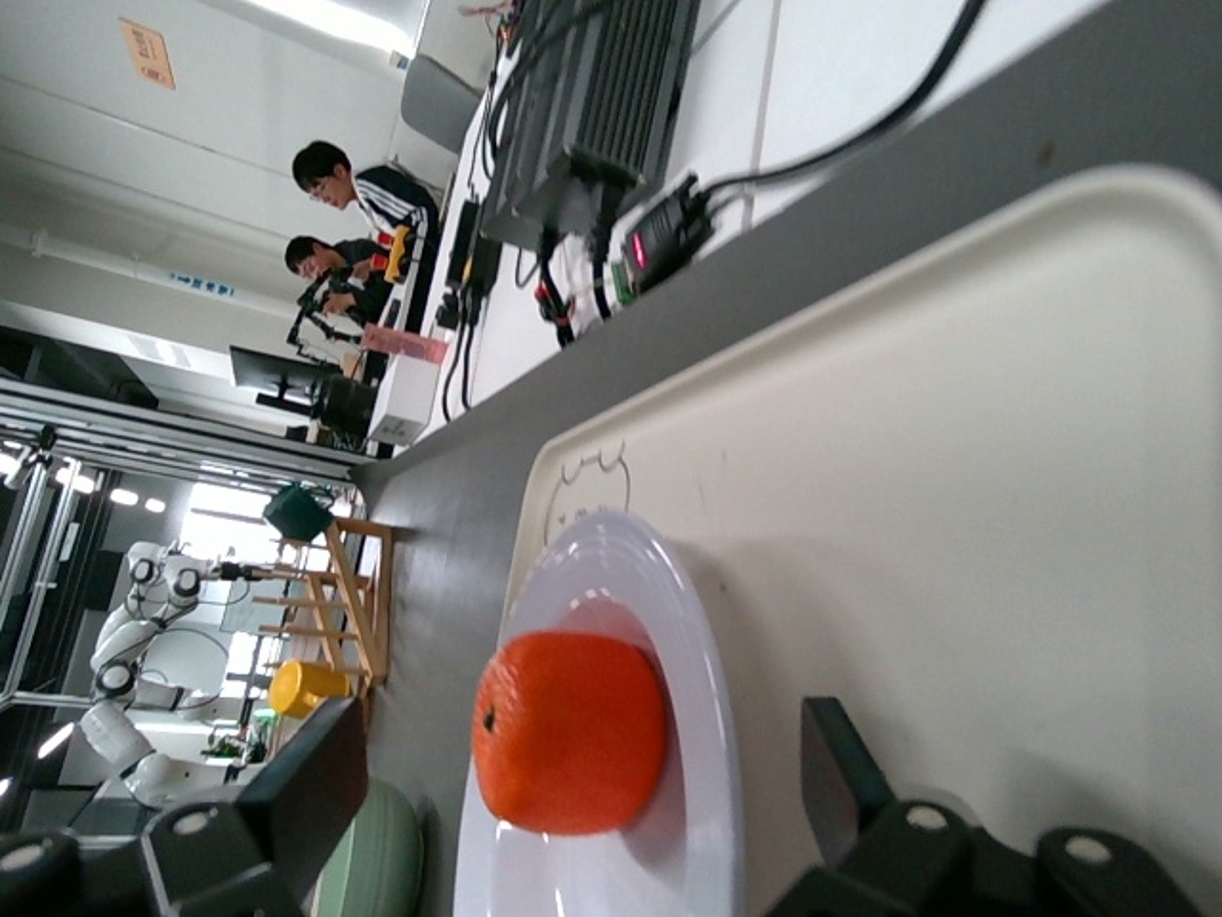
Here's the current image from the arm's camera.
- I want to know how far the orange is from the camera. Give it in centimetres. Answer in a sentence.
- From the lens, the orange is about 23.9 cm away.
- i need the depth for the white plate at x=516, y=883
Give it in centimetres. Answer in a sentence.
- The distance from the camera to the white plate at x=516, y=883 is 34.9 cm.
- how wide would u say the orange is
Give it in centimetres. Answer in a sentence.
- The orange is approximately 6.6 cm in width.
